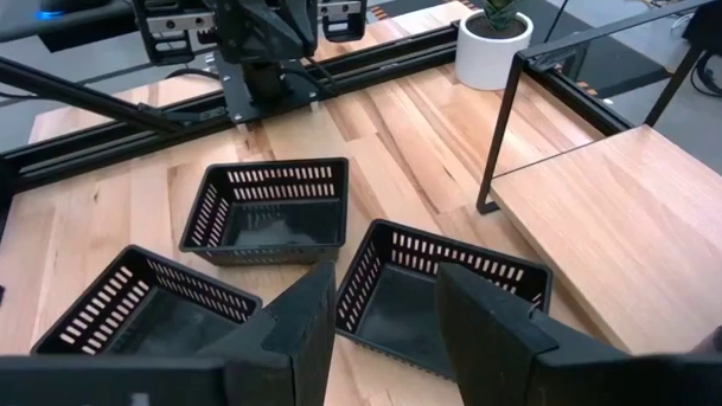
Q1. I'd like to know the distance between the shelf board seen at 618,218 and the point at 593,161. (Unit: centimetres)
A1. Just about 7.0 cm.

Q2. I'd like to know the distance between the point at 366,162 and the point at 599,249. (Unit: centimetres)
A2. Just about 26.0 cm.

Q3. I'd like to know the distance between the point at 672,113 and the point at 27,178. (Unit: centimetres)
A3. Just about 220.8 cm.

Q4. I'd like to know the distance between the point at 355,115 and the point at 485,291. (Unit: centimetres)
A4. Just about 47.3 cm.

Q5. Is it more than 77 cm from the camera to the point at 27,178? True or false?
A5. False.

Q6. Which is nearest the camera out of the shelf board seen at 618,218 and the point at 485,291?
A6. Looks like the point at 485,291.

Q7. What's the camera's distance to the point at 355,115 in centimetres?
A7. It's about 53.3 cm away.

